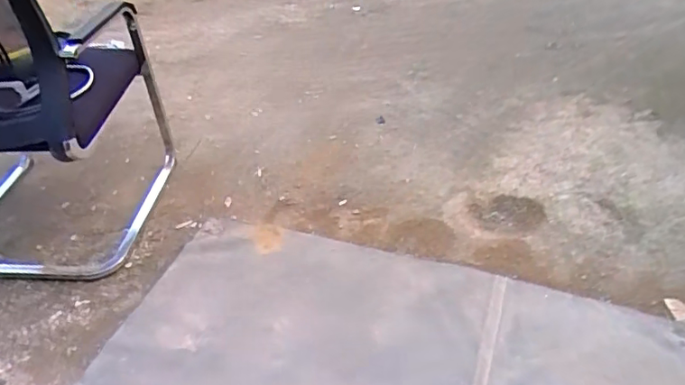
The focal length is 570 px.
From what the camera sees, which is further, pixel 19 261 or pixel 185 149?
pixel 185 149

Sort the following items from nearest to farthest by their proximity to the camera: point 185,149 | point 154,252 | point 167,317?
point 167,317
point 154,252
point 185,149

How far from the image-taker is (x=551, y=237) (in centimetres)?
155.0

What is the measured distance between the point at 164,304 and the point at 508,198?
97.9 centimetres

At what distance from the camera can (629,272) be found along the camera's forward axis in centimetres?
144.1

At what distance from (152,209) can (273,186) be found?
0.37 m

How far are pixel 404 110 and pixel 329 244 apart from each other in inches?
25.01

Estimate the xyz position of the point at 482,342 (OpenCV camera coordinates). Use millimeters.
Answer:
(297, 320, 1306)

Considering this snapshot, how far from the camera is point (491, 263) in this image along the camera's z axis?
57.85 inches

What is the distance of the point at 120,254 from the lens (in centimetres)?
155.1

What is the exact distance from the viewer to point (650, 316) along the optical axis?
134.6cm

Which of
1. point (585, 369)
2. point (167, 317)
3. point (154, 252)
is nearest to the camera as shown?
point (585, 369)

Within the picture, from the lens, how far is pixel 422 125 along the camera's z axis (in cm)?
191.0

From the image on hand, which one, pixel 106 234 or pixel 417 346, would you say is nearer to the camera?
pixel 417 346

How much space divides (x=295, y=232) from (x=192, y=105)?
36.47 inches

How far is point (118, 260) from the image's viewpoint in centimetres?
153.5

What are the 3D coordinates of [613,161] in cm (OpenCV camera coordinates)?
(77.4, -9.4, 173.5)

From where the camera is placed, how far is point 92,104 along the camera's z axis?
1.42 metres

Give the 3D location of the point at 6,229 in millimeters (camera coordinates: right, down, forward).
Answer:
(-986, 109, 1610)

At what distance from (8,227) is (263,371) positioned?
92.8 cm

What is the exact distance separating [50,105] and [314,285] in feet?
2.68

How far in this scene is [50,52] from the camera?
134.0 centimetres
